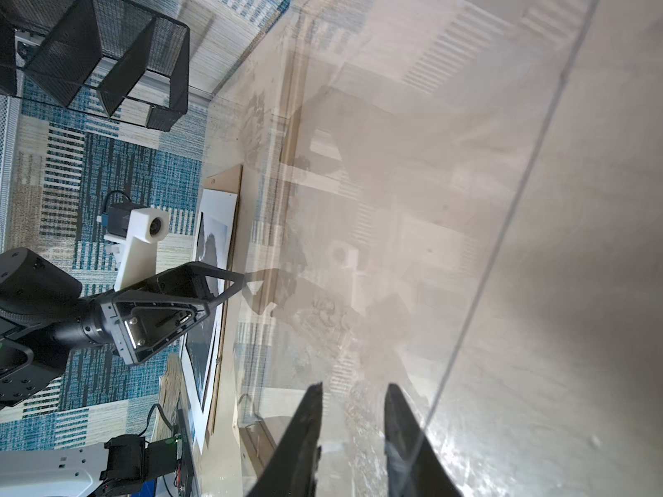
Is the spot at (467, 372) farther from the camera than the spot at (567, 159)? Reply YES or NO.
YES.

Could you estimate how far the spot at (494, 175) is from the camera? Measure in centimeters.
11.9 cm.

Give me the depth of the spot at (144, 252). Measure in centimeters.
32.8 cm.

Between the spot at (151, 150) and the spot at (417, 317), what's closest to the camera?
The spot at (417, 317).

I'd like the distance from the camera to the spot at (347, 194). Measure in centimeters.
20.9 cm.

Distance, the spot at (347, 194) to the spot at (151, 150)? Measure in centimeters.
79.7 cm.

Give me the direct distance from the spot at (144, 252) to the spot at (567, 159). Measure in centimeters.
37.6 cm.

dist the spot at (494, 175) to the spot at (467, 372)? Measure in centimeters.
8.4 cm.

